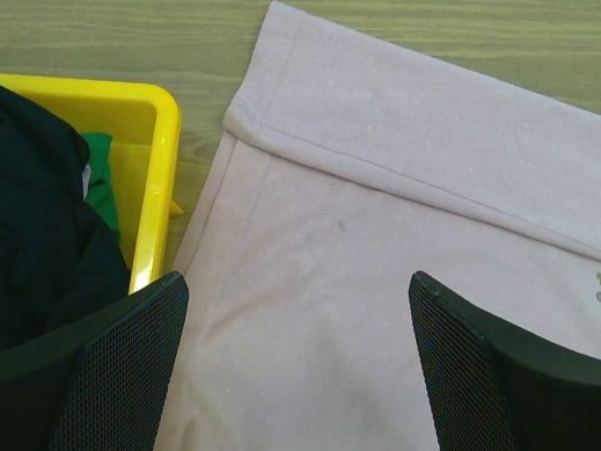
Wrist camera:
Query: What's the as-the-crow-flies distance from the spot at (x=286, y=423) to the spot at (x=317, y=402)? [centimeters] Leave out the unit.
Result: 2.3
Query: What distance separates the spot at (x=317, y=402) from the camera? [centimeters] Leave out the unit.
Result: 28.2
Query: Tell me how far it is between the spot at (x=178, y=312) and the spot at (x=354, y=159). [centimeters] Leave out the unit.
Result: 19.9
